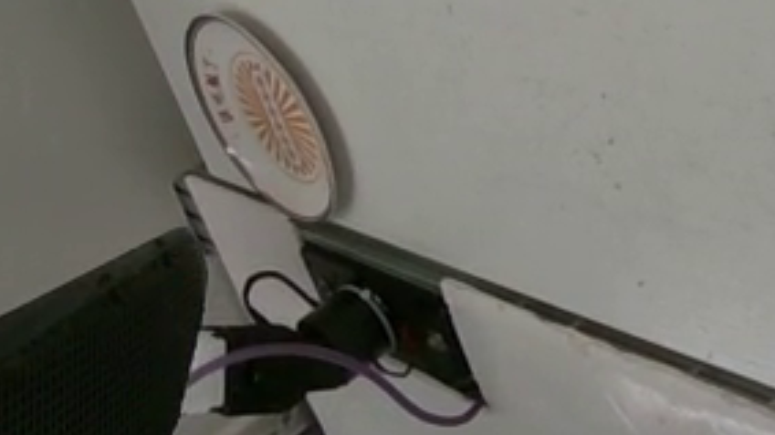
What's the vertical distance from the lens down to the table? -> It's 13.0 in up.
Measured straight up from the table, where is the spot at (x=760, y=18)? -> It's 0.0 in up.
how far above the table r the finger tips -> The tips are 10.2 in up.
